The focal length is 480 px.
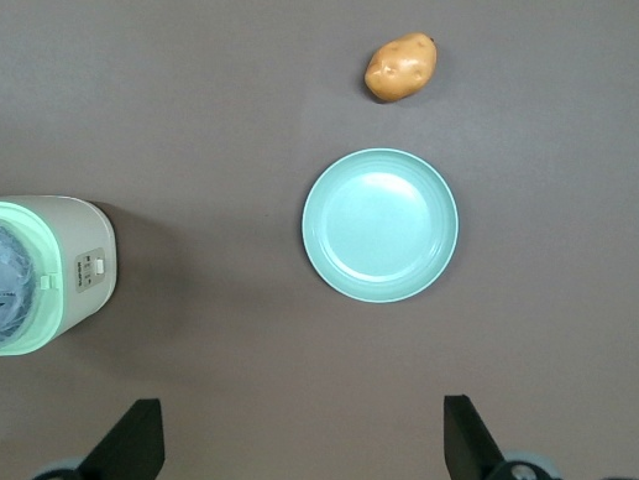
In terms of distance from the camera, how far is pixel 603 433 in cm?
65.7

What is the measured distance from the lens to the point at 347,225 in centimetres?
62.3

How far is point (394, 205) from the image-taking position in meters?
0.617

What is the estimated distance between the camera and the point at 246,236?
25.26 inches

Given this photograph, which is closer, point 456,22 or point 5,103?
point 456,22

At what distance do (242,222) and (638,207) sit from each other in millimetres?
525

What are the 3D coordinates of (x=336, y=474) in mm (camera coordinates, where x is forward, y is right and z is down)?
(685, 25, 335)

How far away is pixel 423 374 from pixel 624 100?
44.8cm

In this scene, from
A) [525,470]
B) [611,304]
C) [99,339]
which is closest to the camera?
[525,470]

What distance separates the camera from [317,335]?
0.656 m

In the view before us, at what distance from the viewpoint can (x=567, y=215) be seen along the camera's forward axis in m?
0.616

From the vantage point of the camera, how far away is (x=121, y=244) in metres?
0.651

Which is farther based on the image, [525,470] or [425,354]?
[425,354]

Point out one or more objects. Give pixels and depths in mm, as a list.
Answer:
- potato (402, 66): 548 mm
- pale green plate (381, 224): 622 mm

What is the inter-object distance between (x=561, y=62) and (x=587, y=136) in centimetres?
10.1

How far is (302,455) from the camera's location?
0.683m

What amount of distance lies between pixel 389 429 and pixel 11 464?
0.546 metres

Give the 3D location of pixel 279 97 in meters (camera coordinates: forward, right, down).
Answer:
(0.613, -0.051, -0.185)
